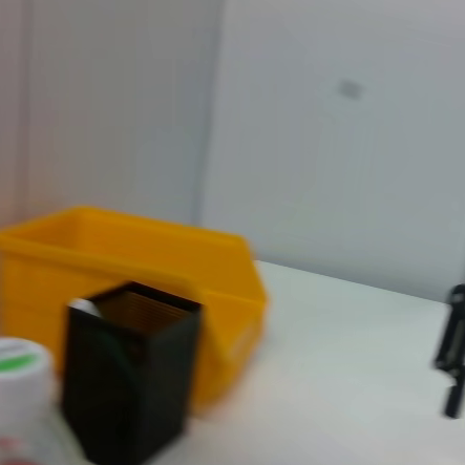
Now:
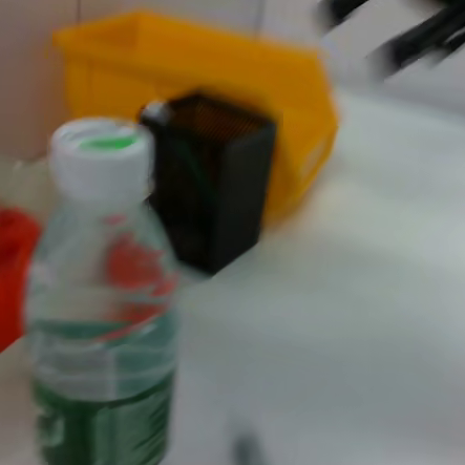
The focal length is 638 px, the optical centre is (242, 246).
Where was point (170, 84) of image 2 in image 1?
[100, 277]
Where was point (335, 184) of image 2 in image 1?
[267, 363]
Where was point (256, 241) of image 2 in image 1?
[186, 429]
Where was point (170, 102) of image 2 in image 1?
[99, 294]
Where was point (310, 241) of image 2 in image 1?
[241, 426]
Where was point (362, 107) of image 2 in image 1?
[295, 285]
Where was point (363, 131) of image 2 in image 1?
[295, 309]
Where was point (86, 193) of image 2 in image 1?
out of view
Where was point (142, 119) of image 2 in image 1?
[68, 314]
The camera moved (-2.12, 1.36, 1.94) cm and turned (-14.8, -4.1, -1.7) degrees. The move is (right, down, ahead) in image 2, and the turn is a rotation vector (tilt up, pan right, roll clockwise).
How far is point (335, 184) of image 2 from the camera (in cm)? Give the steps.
Same point in image 1: (267, 363)
Lens distortion: small
Corrected for the turn = (267, 363) rotated by (14.8, 4.1, 1.7) degrees = (312, 198)
Parallax in x = 312 − 335 = -23 px
Pixels from centre = 312 − 242 = 70 px
Depth = (focal length × move right − pixels from centre × move ahead) / parallax = (638 × (-2.12) − 70 × 1.94) / (-23) = (-1352.56 − 135.8) / (-23) = -1488.36 / (-23) = 64.7 cm
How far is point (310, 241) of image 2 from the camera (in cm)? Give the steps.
Same point in image 1: (241, 426)
Lens distortion: small
Corrected for the turn = (241, 426) rotated by (14.8, 4.1, 1.7) degrees = (283, 257)
Parallax in x = 283 − 310 = -27 px
Pixels from centre = 283 − 242 = 41 px
Depth = (focal length × move right − pixels from centre × move ahead) / parallax = (638 × (-2.12) − 41 × 1.94) / (-27) = (-1352.56 − 79.54) / (-27) = -1432.1 / (-27) = 53.0 cm
